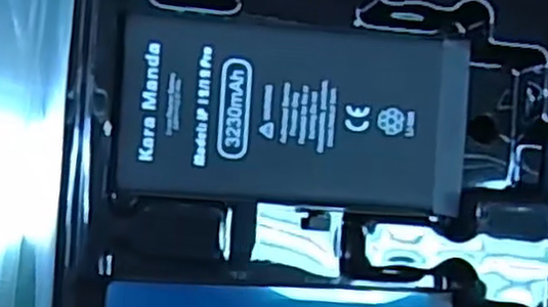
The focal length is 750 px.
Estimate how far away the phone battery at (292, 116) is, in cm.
18.1
